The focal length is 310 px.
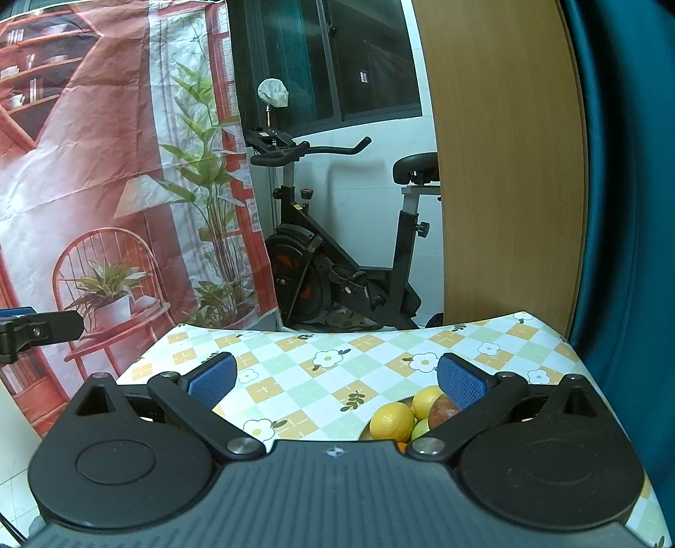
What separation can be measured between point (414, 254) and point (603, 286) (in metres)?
0.924

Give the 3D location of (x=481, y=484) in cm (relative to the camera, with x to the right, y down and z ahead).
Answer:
(2.5, 3.6, 4.1)

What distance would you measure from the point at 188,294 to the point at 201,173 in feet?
1.497

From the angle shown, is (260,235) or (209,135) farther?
(260,235)

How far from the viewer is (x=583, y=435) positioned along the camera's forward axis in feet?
0.152

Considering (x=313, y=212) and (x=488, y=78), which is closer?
(x=488, y=78)

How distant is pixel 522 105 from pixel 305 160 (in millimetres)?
1243

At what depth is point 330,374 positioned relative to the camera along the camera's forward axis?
0.521 metres

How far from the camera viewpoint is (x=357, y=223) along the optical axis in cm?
149.2

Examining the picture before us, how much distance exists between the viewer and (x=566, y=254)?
1.599 feet

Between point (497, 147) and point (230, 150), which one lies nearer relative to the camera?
point (497, 147)

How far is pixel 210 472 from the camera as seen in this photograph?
0.046m

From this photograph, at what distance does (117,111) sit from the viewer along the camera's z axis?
751 mm

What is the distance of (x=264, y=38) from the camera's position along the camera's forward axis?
5.004ft

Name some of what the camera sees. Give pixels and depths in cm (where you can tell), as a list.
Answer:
- reddish fruit [443,415]
- lemon [392,422]: 34.0 cm
- green fruit [421,430]

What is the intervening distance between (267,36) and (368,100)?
0.923 metres

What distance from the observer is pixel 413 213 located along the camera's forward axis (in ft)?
3.304

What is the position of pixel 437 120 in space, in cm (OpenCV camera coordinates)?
(20.6, -31.4, 55.1)
